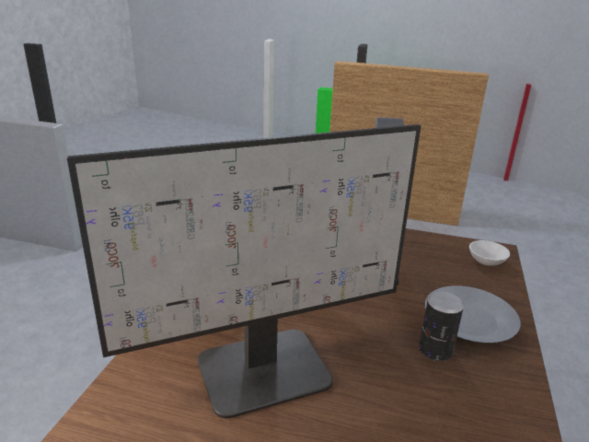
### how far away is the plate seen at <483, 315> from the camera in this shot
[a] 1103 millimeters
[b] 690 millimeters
a

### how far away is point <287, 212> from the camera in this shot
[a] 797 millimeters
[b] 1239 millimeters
a

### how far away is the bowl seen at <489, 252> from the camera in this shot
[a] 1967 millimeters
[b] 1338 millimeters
b

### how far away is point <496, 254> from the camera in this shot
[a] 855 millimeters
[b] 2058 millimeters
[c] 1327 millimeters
c

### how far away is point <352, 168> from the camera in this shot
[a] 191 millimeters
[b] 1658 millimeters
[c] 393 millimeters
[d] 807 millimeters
d

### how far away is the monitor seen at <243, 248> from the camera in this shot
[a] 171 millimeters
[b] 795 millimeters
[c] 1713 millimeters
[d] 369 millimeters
b

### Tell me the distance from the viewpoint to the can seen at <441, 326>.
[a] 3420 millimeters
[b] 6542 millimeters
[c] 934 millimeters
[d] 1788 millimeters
c

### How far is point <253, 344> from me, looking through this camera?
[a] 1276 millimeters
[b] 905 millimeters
b

